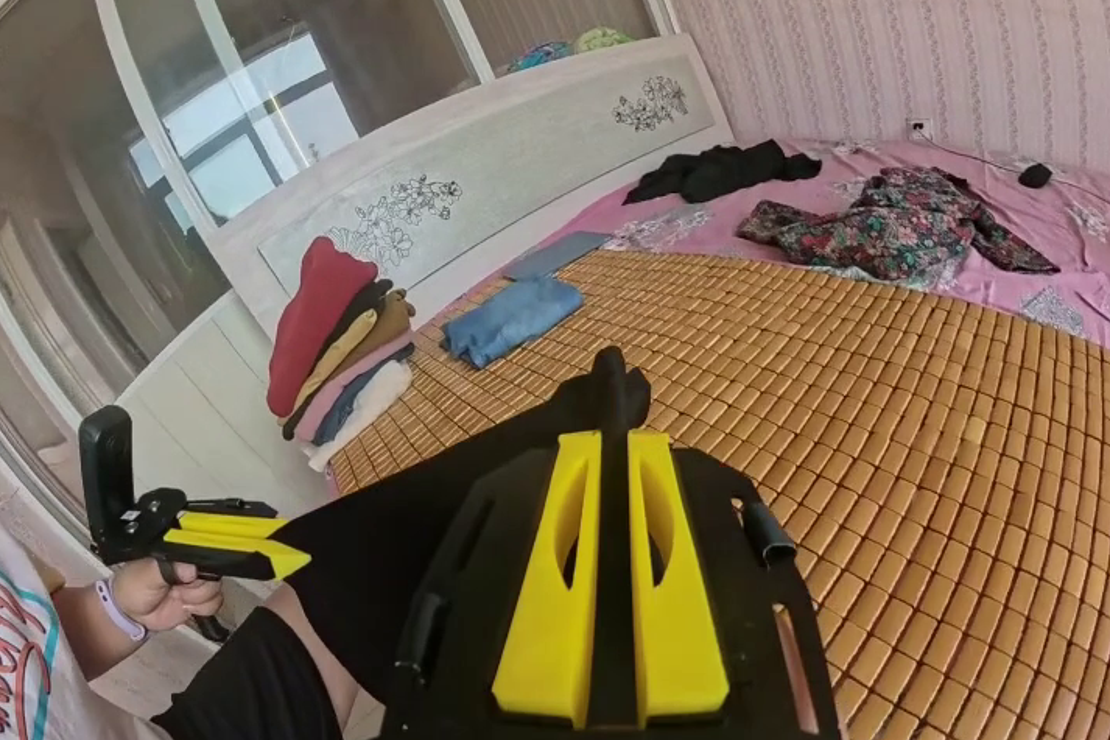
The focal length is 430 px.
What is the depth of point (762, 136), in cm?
147.3
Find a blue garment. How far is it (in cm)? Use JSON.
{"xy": [531, 306], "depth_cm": 81.0}
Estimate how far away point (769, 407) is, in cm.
48.1
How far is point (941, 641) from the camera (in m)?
0.246
